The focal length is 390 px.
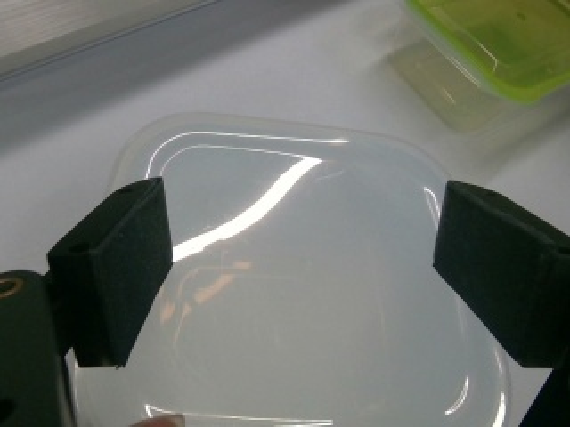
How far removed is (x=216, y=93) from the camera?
23.2 centimetres

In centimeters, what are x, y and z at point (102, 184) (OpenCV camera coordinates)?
(-9.0, -1.4, 18.8)

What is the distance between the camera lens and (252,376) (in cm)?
16.0

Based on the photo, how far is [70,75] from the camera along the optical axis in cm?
21.5

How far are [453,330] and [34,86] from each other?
9.95 inches

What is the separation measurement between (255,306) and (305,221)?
52mm

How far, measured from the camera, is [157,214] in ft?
0.320

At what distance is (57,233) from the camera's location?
172mm

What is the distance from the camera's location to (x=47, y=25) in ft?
0.705

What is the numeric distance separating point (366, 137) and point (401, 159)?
2.5cm

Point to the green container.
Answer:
(524, 41)

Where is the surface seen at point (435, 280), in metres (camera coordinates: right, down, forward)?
(0.077, 0.034, 0.200)

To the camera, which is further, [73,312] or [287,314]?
[287,314]

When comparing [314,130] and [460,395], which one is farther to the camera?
[314,130]

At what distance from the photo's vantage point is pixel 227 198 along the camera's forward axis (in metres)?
0.198

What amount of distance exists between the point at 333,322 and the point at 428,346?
4.6 centimetres

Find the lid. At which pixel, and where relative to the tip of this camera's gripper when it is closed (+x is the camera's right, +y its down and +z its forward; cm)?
(301,267), offset (0.5, 3.1, 8.0)

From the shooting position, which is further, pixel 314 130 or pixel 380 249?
pixel 314 130

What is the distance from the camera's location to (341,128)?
0.237 m
